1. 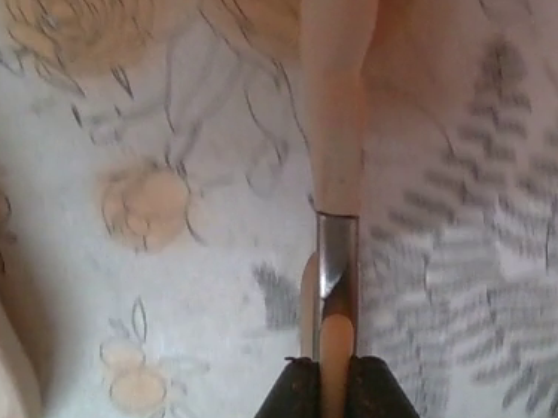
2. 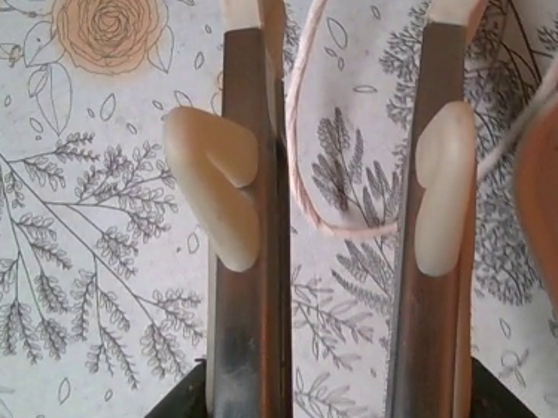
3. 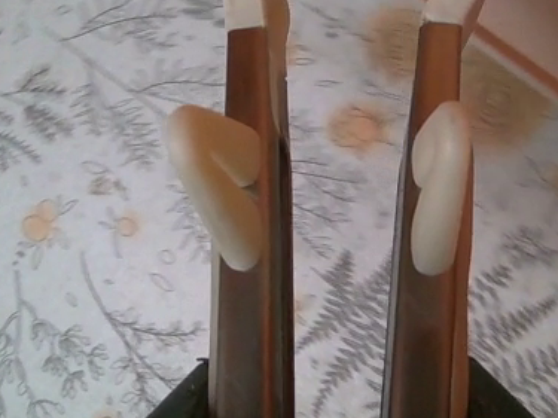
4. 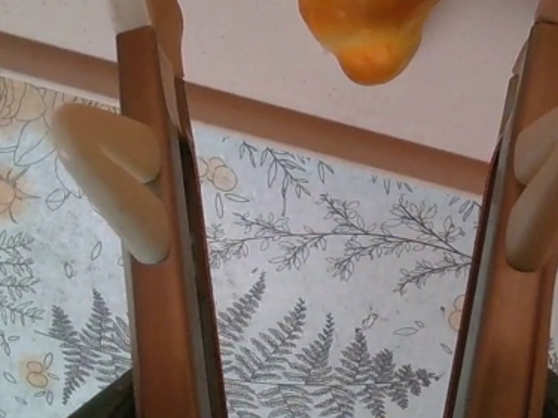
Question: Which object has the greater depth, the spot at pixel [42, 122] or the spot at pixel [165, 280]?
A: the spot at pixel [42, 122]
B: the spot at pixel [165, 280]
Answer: A

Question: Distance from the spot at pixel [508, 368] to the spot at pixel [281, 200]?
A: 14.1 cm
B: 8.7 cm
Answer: A

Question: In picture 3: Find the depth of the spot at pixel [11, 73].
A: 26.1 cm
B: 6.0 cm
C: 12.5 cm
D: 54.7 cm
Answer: A

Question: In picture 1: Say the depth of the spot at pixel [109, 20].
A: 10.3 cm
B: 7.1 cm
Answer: A

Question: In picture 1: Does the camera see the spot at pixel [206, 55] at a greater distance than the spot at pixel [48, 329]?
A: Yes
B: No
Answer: B

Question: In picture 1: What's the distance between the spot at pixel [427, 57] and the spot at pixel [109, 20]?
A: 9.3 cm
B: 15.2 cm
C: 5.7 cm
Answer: C

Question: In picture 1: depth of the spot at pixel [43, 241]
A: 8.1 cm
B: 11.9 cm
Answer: B

